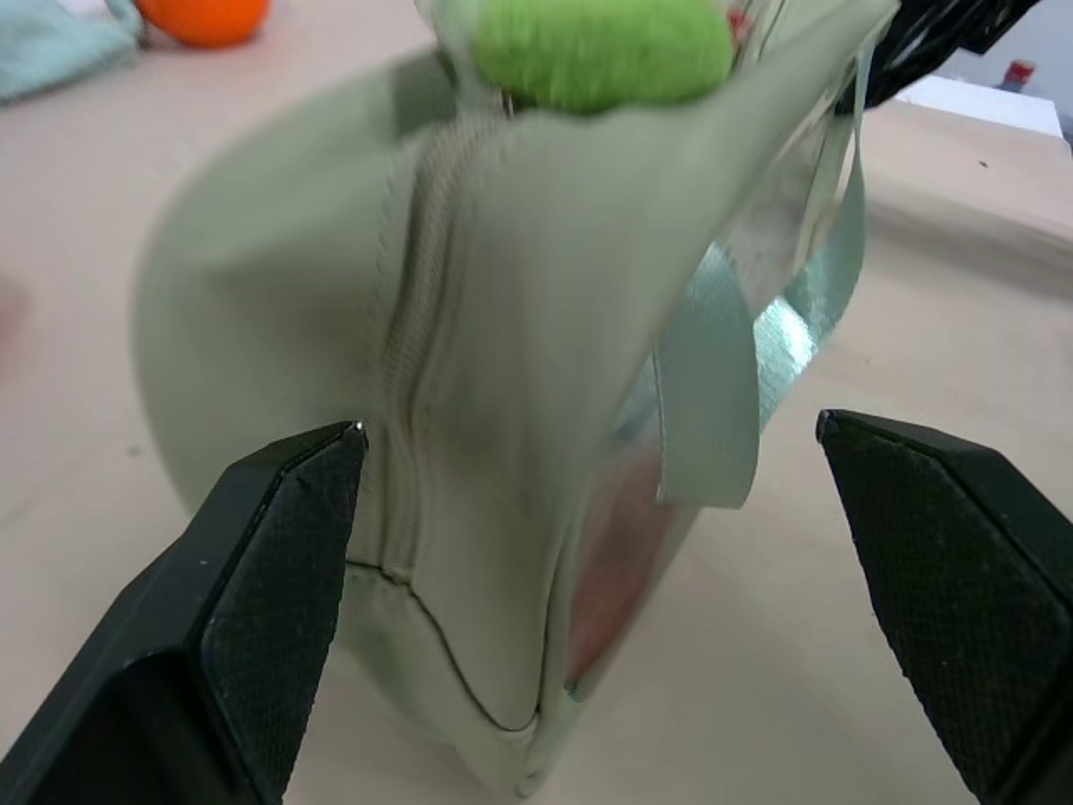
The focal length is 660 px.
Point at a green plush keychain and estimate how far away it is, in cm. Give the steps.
Position in the image: (579, 57)
Edge pixels: (471, 57), (733, 57)
Span in the image = 733 - 471 = 262 px
Actual span: about 4.1 cm
Depth = focal length * actual span / span in the image = 660 * 4.1 / 262 = 10.3 cm
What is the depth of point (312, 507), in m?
0.081
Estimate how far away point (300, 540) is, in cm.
7.6
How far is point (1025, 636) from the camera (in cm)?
6.1
